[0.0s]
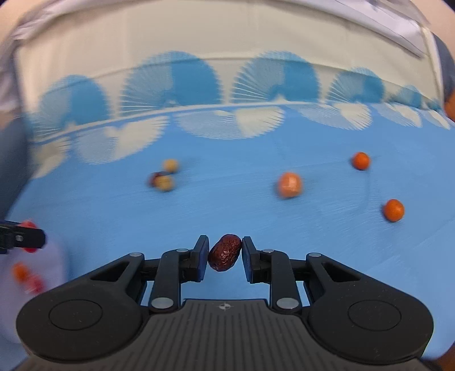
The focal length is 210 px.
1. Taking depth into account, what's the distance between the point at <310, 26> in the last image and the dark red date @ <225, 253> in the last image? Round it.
65 cm
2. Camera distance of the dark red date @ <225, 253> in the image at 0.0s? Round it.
13 cm
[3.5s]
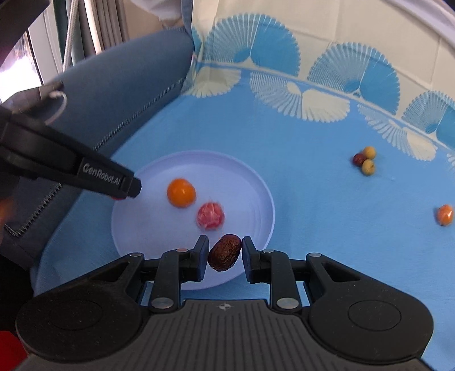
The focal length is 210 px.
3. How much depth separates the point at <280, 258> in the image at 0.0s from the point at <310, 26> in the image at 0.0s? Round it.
35 cm
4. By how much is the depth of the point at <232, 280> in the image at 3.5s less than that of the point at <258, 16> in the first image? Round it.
20 cm
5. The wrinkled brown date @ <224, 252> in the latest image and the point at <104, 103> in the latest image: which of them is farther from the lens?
the point at <104, 103> in the latest image
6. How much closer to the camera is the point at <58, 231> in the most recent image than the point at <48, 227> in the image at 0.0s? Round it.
7 cm
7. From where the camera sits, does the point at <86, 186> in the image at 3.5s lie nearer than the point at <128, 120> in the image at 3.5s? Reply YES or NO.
YES
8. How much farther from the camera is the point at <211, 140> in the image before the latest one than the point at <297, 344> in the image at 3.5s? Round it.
41 cm
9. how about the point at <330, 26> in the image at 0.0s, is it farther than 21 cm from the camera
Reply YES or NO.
YES
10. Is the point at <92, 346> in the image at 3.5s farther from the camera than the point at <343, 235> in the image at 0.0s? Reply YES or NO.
NO
